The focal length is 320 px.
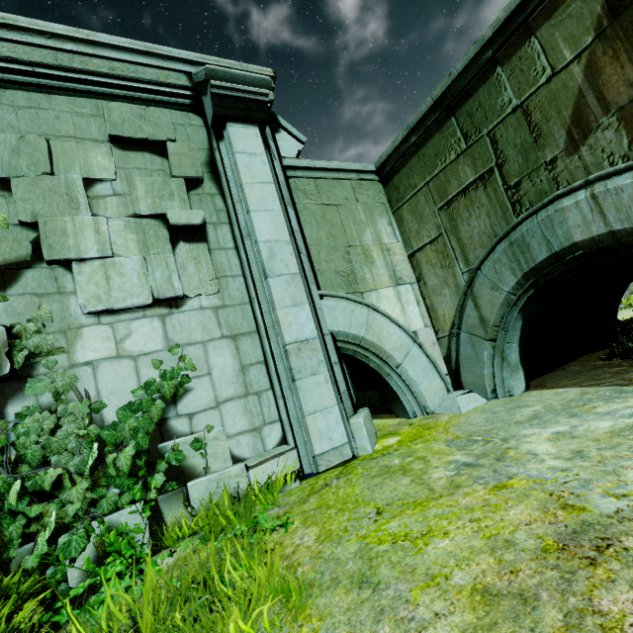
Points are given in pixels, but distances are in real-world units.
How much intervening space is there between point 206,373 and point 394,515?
2535 mm

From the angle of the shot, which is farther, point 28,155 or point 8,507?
point 28,155

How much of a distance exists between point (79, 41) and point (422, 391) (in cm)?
683

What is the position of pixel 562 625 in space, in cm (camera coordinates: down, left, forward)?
(120, -96, 123)

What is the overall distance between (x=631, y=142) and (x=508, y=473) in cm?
356

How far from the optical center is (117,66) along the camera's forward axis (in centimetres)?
420

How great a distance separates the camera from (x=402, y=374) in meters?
5.26

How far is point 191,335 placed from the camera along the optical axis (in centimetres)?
387

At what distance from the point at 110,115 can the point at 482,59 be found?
197 inches

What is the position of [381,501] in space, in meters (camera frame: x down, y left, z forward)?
(1.56, -0.55, 2.66)

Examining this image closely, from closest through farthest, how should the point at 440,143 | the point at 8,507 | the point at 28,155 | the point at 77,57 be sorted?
the point at 8,507, the point at 28,155, the point at 77,57, the point at 440,143

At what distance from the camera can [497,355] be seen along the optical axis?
16.0 feet

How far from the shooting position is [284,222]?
4418mm

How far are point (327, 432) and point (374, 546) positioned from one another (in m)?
1.78

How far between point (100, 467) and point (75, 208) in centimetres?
287

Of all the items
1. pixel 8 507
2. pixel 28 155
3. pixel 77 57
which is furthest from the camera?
pixel 77 57

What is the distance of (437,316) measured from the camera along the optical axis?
228 inches

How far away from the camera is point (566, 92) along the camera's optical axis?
12.0 ft

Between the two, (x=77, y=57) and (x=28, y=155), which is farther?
(x=77, y=57)

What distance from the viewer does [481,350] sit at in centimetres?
498

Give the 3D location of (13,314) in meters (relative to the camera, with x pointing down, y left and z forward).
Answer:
(-0.03, 3.08, 3.22)

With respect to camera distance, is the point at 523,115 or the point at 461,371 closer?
the point at 523,115

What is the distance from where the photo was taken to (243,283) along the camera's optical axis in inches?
171
